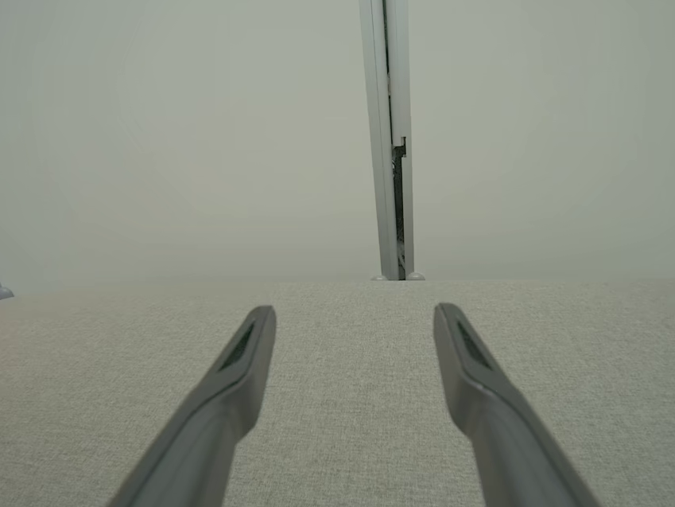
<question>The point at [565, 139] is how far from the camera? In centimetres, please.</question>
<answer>It's 64.0 cm away.</answer>
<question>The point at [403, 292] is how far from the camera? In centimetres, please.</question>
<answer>It's 44.7 cm away.</answer>
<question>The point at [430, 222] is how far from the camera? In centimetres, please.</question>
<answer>It's 74.4 cm away.</answer>
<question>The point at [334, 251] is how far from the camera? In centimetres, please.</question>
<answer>It's 79.5 cm away.</answer>
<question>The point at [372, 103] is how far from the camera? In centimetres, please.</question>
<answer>It's 68.3 cm away.</answer>
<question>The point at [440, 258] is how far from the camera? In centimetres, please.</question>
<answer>It's 76.5 cm away.</answer>
